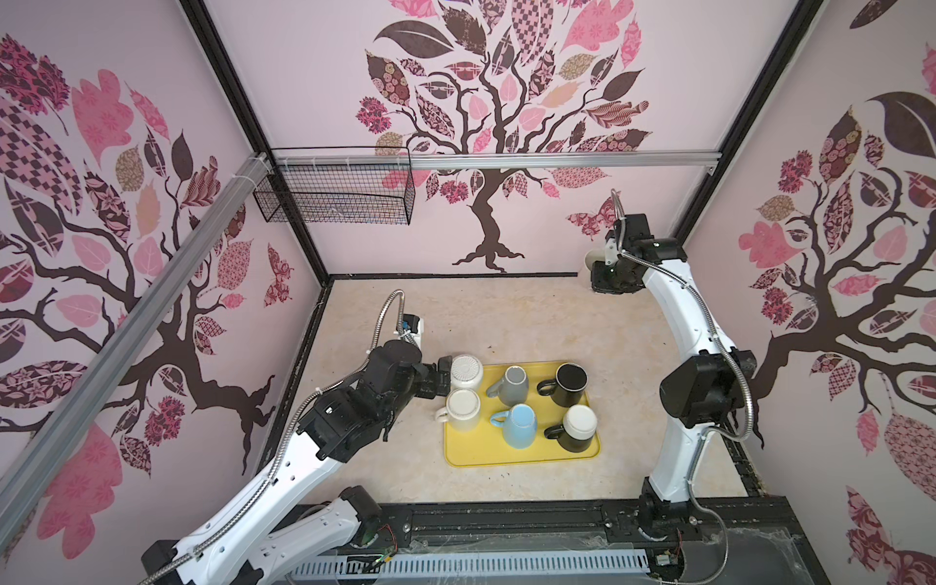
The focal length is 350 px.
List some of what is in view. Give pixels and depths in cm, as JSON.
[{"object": "white mug red interior", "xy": [461, 405], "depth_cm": 85.1}, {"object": "black mug white base", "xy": [575, 433], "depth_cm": 79.7}, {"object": "all black mug", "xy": [567, 388], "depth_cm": 86.1}, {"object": "grey mug", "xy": [512, 390], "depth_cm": 86.8}, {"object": "black wire basket", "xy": [322, 181], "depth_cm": 96.0}]
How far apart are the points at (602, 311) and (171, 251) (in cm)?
108.6
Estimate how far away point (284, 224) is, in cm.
101.2
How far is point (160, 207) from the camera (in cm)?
63.0
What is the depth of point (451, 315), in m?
1.128
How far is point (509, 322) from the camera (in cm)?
112.8
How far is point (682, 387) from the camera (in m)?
0.534
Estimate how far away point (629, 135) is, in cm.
92.6
